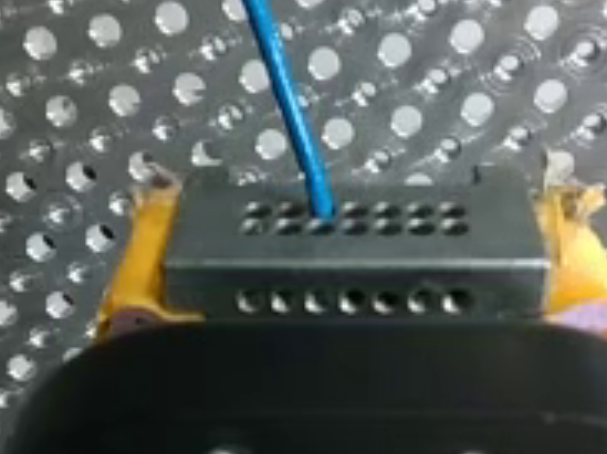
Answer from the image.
[request] In this picture, how far from the camera is the spot at (67,419)? Answer in a sentence.
[reply] It's about 8 centimetres away.
[request] How far would I have to move to get from the spot at (383,154) to the spot at (247,349) in a straight line? Tell me briefly.
[reply] 21 centimetres or so.
[request] What's the 3D distance the spot at (217,415) to the spot at (588,57)? Tell me briefly.
[reply] About 22 centimetres.
[request] What distance separates the spot at (217,415) from the camera? Tell me briefly.
[reply] 7 centimetres, roughly.
[request] Can you see whether the spot at (247,349) or the spot at (522,303) is farther from the camera? Answer in a sentence.
[reply] The spot at (522,303), it's more distant.
[request] Find out if the spot at (383,154) is farther than 22 centimetres from the camera
(yes/no)
[reply] Yes.
[request] How much distance separates the camera from the spot at (588,57)? Tell me briefly.
[reply] Depth: 27 centimetres.
[request] Depth of the spot at (416,157) from the viewer? Answer in a sentence.
[reply] It's about 29 centimetres away.
